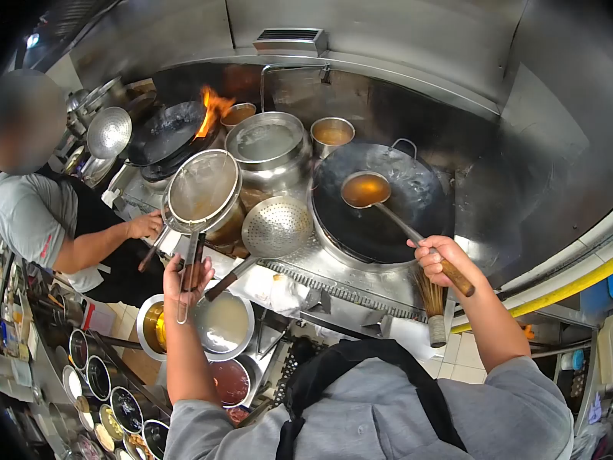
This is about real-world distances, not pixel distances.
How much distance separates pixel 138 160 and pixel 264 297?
89.3 cm

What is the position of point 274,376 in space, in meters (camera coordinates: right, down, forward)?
(-0.201, 0.829, 1.155)

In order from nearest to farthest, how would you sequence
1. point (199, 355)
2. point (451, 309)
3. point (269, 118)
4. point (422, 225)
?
point (199, 355) < point (451, 309) < point (422, 225) < point (269, 118)

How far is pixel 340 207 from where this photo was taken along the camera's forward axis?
726 mm

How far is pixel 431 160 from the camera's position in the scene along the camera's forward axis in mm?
847

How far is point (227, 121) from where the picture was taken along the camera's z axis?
98.4 centimetres

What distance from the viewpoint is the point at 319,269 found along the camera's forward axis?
758mm

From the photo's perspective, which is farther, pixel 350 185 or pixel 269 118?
pixel 269 118

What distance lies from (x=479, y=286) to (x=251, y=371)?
2.743 feet

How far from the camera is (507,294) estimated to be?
0.415 m

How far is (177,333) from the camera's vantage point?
14.43 inches

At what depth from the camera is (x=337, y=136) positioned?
0.931m

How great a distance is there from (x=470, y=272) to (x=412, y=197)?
1.496ft

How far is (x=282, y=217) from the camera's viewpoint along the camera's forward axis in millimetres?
825

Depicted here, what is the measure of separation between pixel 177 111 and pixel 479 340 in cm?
143.1

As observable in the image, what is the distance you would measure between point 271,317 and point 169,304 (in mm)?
1133

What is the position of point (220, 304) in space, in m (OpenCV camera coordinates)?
(-0.355, 0.297, 0.886)

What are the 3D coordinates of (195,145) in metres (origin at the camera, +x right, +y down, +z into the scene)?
(-0.482, -0.364, 0.885)

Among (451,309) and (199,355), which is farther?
(451,309)

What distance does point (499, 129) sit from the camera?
55.1 centimetres

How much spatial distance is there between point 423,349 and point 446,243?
0.370m

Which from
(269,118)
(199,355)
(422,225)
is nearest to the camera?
(199,355)
